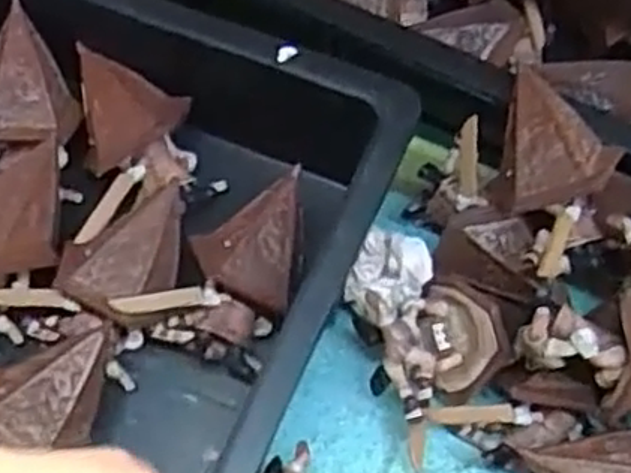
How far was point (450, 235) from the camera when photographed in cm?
48.1

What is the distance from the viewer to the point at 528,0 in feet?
1.852

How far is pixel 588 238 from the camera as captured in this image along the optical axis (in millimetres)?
459

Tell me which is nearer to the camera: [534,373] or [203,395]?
[534,373]

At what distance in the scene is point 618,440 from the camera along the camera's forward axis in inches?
17.37

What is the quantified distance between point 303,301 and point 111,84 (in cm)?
17.7

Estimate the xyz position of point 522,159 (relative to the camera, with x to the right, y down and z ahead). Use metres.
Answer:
(0.100, -0.037, 0.459)

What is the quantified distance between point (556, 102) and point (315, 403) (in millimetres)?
196

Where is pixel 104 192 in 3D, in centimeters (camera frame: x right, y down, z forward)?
(-11.1, -2.3, 50.8)

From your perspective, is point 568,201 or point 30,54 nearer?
point 568,201

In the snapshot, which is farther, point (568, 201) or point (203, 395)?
point (203, 395)

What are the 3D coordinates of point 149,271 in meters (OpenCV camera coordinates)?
(-0.082, 0.017, 0.472)

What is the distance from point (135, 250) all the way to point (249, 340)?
0.072m

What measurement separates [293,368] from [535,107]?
0.575 feet

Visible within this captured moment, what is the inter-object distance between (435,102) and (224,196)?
12.7 cm

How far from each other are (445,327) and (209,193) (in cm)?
15.2

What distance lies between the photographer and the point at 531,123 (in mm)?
463

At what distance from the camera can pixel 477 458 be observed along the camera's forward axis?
486 mm

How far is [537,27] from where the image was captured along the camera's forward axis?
565mm

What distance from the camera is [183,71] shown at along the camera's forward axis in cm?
52.3

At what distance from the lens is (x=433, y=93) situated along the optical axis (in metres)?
0.503
